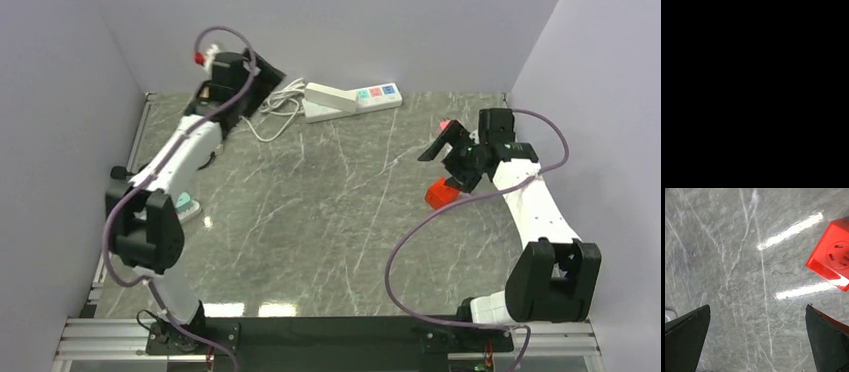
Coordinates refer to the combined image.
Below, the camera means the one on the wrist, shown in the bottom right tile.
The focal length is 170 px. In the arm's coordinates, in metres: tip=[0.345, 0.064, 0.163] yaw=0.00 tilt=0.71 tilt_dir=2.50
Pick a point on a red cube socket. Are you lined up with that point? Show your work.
Red cube socket: pixel (844, 255)
Where the gripper would land, going straight down: (815, 263)
Offset right in the picture ≈ 0.048 m
Offset up in the picture ≈ 0.034 m
Picture right, in the arm's axes = (cos(yaw), sin(yaw)) = (cos(0.00), sin(0.00)) = (1.000, 0.000)
Picture up, in the arm's axes = (-sin(yaw), cos(yaw)) = (0.000, 1.000)
Move = offset right · picture right + offset up · picture up = 0.048 · (1.000, 0.000) + 0.034 · (0.000, 1.000) = (0.048, 0.034) m
Goal = tip + move = (0.345, 0.064) + (0.048, 0.034) = (0.393, 0.098) m
Length of the move = √(0.048² + 0.034²) = 0.059 m
Lined up (within 0.02 m)? 0.059 ≥ 0.02, so no
